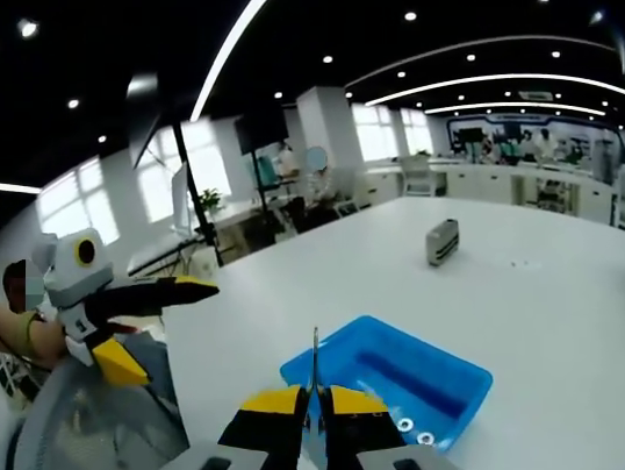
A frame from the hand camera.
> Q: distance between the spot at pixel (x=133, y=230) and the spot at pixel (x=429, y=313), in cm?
438.8 centimeters
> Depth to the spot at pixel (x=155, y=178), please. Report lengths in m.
3.476 meters
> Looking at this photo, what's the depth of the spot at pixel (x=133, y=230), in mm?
3331 millimeters
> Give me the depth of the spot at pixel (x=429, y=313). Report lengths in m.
0.316 meters
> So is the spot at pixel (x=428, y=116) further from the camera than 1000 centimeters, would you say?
nope
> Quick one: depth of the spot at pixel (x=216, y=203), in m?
3.068 meters
